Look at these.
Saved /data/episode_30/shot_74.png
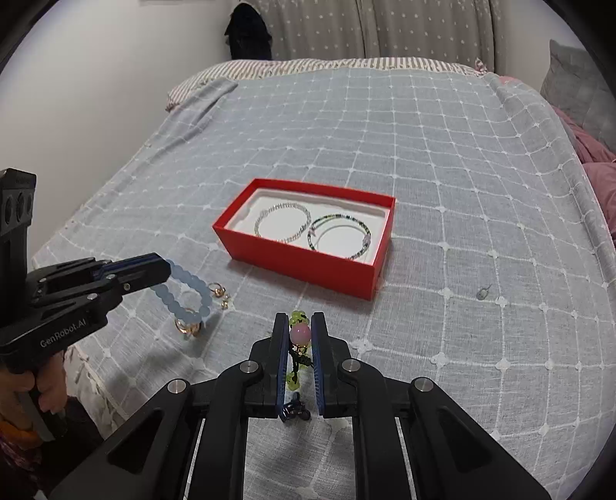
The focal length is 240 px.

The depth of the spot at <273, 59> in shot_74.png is 187.4 centimeters.
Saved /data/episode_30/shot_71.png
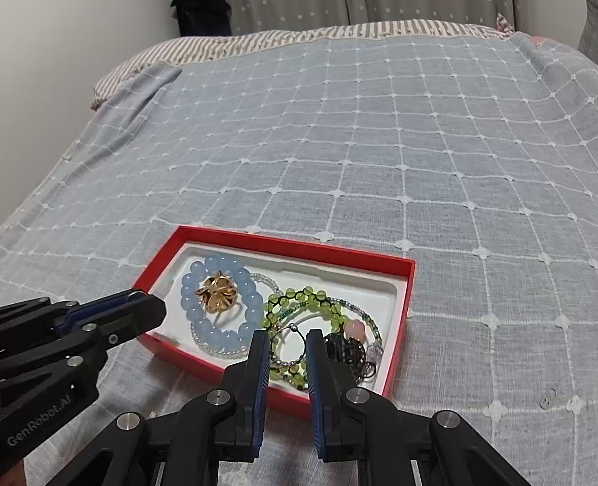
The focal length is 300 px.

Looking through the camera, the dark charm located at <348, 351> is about 14.7 centimeters away.
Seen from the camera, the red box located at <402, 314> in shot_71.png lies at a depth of 15.4 centimeters.
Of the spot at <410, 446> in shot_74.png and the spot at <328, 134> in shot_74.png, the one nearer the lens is the spot at <410, 446> in shot_74.png.
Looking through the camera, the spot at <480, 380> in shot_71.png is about 15.5 centimeters away.
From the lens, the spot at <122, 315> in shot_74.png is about 26.3 centimeters away.
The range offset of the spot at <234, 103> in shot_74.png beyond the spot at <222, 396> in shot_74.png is 69.7 centimeters.
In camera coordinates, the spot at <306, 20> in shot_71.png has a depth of 194.7 centimeters.
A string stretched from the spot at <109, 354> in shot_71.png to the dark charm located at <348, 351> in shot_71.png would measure 21.1 centimeters.
